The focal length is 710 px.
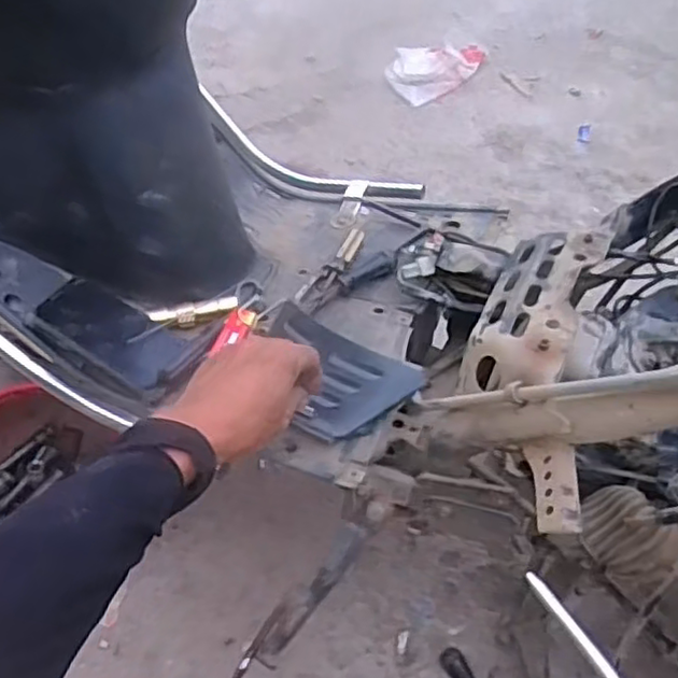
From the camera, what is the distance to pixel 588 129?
4.848ft

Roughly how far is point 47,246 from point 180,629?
0.47 metres

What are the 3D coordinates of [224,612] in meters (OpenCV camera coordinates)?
(-0.141, 0.337, 0.875)

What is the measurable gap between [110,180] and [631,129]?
3.751 ft

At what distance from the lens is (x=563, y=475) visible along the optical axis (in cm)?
51.5

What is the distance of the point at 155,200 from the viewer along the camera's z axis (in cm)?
73.8

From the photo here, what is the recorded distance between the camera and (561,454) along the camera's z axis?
1.720 feet

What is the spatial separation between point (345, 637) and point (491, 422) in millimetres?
414

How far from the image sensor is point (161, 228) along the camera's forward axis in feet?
2.47

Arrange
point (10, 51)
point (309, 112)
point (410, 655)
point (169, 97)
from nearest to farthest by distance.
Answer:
point (10, 51) → point (169, 97) → point (410, 655) → point (309, 112)

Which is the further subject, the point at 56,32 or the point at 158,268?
the point at 158,268

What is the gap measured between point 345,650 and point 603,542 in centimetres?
39.9

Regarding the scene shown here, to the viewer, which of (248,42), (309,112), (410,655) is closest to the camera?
(410,655)

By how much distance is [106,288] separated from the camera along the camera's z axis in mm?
787

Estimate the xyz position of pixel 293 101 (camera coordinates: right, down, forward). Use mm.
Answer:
(-107, -555, 1663)

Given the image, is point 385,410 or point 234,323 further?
point 234,323

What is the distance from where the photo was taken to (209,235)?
0.79m

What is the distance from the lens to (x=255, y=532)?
3.337 ft

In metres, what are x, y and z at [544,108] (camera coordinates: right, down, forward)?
(0.444, -0.500, 1.539)

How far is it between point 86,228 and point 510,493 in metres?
0.51

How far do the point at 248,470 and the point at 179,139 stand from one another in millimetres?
465

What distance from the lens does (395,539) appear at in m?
0.93

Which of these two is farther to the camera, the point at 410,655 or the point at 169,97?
the point at 410,655
